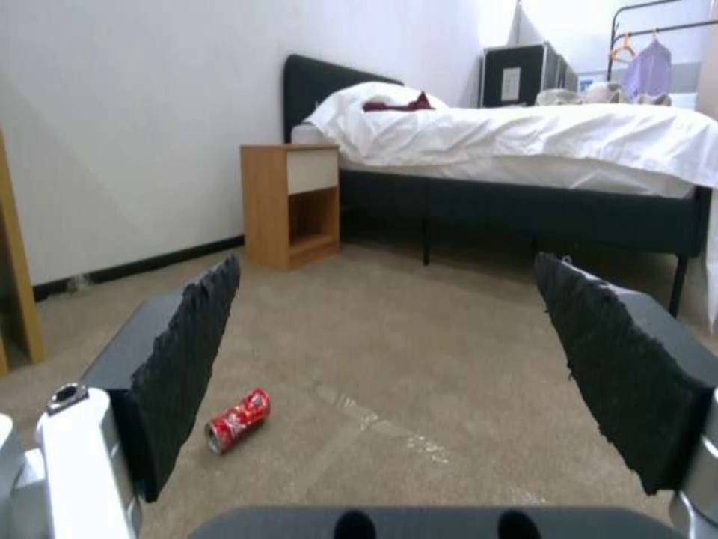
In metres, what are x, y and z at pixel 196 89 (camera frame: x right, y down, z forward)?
(-0.830, -0.708, 1.870)

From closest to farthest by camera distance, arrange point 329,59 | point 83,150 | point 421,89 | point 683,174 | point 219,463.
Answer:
point 219,463 < point 683,174 < point 83,150 < point 329,59 < point 421,89

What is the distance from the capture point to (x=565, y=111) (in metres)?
1.43

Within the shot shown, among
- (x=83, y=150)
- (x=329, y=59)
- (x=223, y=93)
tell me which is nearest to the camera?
(x=83, y=150)

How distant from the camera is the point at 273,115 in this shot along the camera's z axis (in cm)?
227.9

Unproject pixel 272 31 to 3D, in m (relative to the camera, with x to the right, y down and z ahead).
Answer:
(-0.515, -1.091, 2.194)

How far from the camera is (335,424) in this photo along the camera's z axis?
0.85m

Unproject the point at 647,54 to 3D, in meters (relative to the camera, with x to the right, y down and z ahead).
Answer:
(2.602, -1.480, 3.267)

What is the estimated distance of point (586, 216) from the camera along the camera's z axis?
1418mm

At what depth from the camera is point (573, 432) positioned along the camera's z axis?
0.83 metres

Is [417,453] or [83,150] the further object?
[83,150]

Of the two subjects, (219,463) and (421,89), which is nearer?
(219,463)

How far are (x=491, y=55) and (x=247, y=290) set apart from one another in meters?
4.57

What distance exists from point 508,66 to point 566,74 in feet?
4.17

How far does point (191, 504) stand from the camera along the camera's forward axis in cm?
65.9

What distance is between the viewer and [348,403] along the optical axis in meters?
0.91

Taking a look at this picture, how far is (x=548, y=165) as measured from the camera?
4.804 feet

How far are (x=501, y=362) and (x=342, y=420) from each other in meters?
0.51

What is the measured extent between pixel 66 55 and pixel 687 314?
98.17 inches

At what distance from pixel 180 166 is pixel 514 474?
5.908ft

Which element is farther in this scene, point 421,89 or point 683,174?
point 421,89

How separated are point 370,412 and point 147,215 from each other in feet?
4.69

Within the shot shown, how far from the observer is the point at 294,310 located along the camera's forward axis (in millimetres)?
1390
